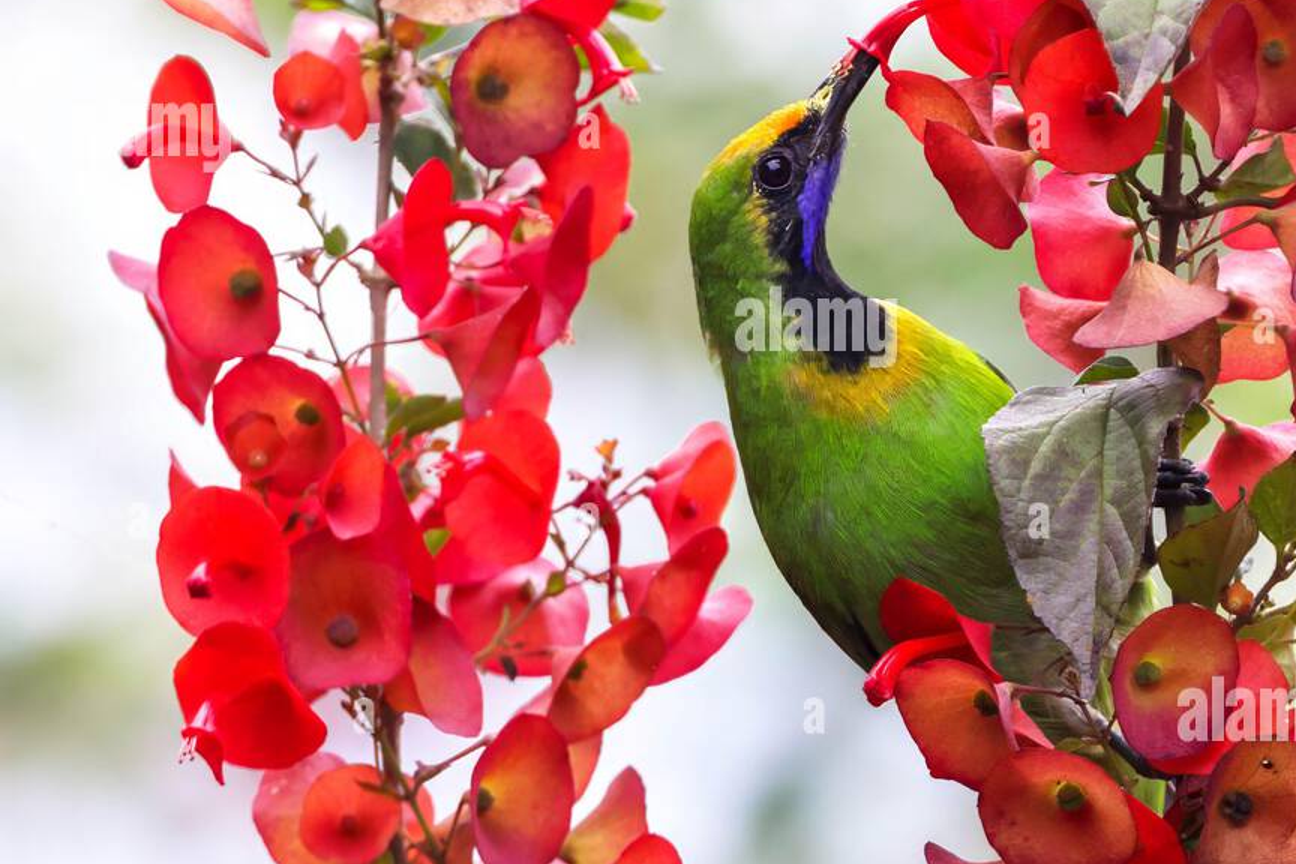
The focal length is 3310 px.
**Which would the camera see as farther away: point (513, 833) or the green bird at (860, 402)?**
The green bird at (860, 402)

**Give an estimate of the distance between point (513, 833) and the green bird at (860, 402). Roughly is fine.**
16 cm

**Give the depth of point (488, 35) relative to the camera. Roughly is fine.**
47 cm

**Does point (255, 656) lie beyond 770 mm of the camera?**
No

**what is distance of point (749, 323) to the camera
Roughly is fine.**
63 cm

